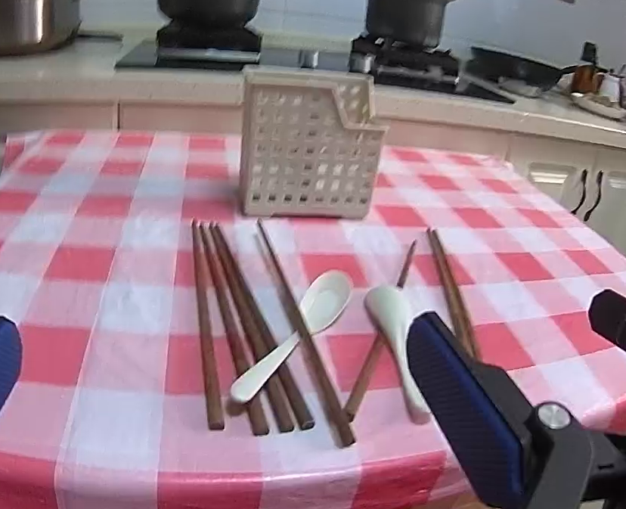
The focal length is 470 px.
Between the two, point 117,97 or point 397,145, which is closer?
point 117,97

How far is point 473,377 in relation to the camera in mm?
95

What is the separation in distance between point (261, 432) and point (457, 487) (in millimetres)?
142

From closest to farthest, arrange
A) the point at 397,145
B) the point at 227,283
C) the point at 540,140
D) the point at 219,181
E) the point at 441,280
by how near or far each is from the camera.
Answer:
the point at 227,283 < the point at 441,280 < the point at 219,181 < the point at 397,145 < the point at 540,140

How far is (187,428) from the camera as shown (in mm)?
255

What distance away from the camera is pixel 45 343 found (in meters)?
0.284

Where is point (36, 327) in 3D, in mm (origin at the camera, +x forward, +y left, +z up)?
(294, 196, -59)

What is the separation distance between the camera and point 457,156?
819 millimetres

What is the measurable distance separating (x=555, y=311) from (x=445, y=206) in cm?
23.0

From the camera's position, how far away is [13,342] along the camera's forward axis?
99mm

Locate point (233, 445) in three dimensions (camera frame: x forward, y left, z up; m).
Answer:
(0.253, 0.041, -0.111)

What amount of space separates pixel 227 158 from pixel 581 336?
19.94 inches

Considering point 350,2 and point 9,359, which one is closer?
point 9,359

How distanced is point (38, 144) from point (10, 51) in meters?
0.340

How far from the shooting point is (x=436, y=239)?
0.506 metres

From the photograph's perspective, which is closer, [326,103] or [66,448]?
[66,448]

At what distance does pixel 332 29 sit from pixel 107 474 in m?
1.282

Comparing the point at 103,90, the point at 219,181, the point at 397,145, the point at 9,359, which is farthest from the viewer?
the point at 397,145

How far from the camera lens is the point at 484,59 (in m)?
1.207

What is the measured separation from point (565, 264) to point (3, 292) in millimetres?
580

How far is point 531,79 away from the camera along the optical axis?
3.808 feet

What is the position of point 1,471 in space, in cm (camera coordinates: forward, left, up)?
(19.6, 16.1, -12.9)

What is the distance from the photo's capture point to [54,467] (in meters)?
0.210
